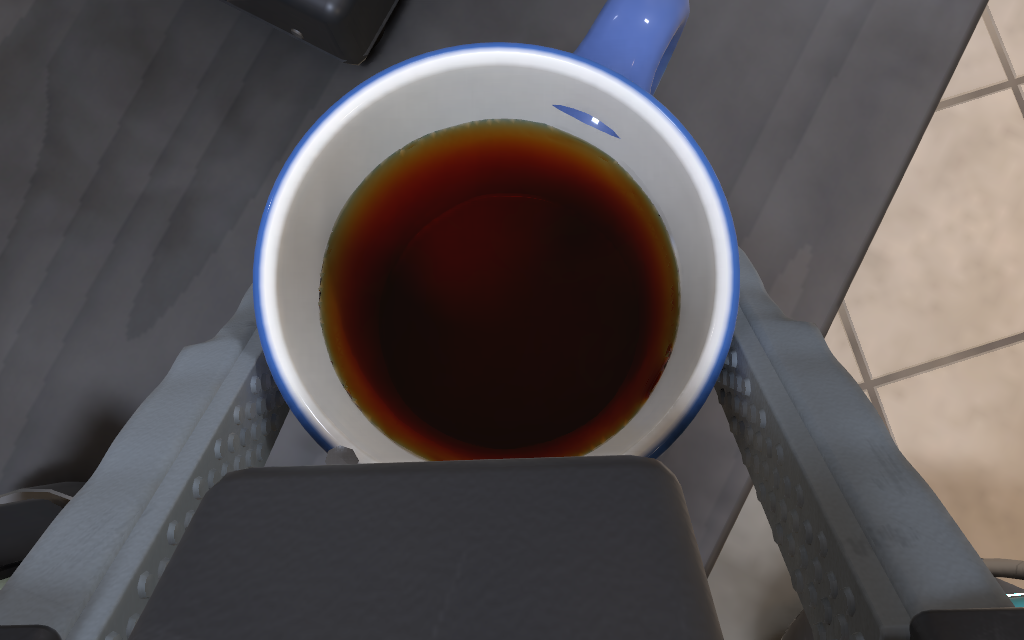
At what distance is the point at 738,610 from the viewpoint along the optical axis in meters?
0.925

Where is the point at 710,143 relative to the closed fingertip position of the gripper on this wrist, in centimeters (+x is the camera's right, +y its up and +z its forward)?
(7.2, 5.4, 10.4)

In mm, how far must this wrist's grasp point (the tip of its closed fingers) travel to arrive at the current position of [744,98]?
153

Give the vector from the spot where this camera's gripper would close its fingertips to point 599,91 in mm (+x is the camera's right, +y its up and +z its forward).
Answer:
(17, 31, -37)

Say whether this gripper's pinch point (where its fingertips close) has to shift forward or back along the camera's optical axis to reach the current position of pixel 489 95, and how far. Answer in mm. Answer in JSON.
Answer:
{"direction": "back", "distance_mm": 25}

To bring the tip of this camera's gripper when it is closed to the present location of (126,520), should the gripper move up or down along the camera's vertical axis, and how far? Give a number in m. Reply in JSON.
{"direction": "down", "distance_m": 0.032}

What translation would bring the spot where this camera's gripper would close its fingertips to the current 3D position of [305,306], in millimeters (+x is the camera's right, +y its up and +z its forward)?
(-36, -6, -26)

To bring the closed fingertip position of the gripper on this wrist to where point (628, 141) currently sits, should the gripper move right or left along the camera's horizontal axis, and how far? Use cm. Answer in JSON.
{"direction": "right", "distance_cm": 2.3}

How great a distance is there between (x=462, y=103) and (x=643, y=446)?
72 millimetres

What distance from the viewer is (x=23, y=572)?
0.087m

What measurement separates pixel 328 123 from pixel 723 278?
0.070 meters

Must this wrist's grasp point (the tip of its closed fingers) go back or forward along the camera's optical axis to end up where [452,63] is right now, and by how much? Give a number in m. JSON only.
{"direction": "back", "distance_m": 0.038}

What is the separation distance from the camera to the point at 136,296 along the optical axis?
0.888 feet

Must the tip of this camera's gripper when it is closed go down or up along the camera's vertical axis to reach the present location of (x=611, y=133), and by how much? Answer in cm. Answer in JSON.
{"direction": "up", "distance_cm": 2.6}

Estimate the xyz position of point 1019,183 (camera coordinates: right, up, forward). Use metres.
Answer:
(0.643, 0.173, 0.978)

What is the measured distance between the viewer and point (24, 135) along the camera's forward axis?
10.95 inches

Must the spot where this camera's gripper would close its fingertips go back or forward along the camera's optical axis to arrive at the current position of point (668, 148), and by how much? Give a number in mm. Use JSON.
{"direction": "back", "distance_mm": 38}

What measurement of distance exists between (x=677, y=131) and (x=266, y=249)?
70 millimetres

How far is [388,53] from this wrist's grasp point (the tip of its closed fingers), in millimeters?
148

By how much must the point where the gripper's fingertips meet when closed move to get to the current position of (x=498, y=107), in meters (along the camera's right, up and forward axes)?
(-0.001, 0.033, -0.020)
